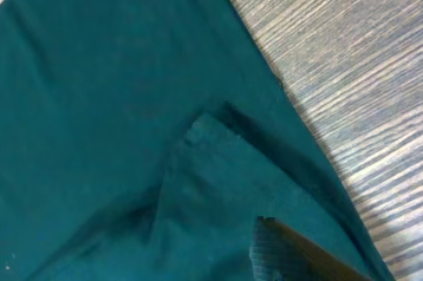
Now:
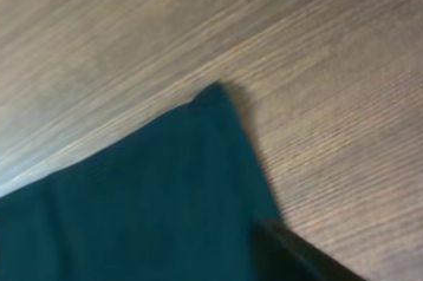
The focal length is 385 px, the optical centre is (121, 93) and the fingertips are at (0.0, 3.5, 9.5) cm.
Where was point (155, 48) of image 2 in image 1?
out of view
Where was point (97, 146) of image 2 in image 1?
out of view
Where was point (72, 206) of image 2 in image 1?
[34, 11]
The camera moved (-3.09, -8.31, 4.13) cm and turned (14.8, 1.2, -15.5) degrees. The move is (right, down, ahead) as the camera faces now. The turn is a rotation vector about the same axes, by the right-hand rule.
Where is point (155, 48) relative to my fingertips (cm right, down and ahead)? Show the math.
Same point in image 1: out of view, so can't triangulate
Depth ≈ 27.7 cm
Right of the camera = (x - centre x) * depth / focal length = (155 - 121) * 27.7 / 385 = 2.4 cm
Down from the camera = (y - centre y) * depth / focal length = (48 - 93) * 27.7 / 385 = -3.2 cm
From the fingertips = (right, down, depth) - fingertips = (2.4, -3.2, 27.7) - (0.0, 3.5, 9.5) = (2.4, -6.7, 18.2) cm
Between the fingers? no
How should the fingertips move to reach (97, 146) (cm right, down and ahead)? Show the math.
Same point in image 1: out of view, so can't triangulate
Depth ≈ 27.8 cm
Right of the camera = (x - centre x) * depth / focal length = (97 - 121) * 27.8 / 385 = -1.7 cm
Down from the camera = (y - centre y) * depth / focal length = (146 - 93) * 27.8 / 385 = 3.8 cm
From the fingertips = (right, down, depth) - fingertips = (-1.7, 3.8, 27.8) - (0.0, 3.5, 9.5) = (-1.7, 0.3, 18.3) cm
Between the fingers? no
